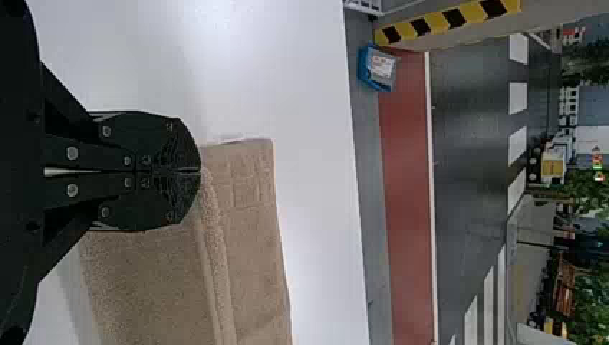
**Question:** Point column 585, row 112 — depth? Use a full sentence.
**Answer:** The distance from the camera to point column 585, row 112 is 11.18 metres.

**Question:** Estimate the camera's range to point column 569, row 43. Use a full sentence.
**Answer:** Looking through the camera, point column 569, row 43 is about 10.69 metres away.

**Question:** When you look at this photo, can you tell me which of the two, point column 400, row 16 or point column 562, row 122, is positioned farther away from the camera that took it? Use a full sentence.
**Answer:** Of point column 400, row 16 and point column 562, row 122, the camera is farther from point column 562, row 122.

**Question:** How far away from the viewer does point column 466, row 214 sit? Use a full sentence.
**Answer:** From where the picture was taken, point column 466, row 214 is about 3.80 metres away.

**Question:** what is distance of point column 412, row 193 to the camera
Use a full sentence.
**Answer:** As far as I can tell, point column 412, row 193 is 2.59 metres from the camera.

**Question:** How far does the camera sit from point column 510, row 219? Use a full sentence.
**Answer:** Along the camera's viewing axis, point column 510, row 219 is 5.75 metres out.

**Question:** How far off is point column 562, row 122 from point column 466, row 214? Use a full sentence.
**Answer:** Taking depth into account, point column 466, row 214 and point column 562, row 122 are 11.28 metres apart.

